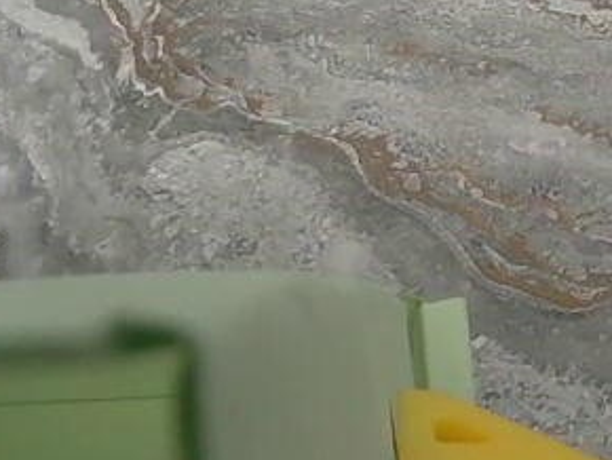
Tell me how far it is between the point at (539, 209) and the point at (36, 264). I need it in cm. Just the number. 13.2
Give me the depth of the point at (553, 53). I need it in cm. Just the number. 23.6
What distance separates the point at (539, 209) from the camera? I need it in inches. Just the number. 8.2
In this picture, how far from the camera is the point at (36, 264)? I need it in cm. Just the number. 22.5
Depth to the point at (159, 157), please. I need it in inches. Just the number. 9.4
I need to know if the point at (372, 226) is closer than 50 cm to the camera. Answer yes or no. Yes
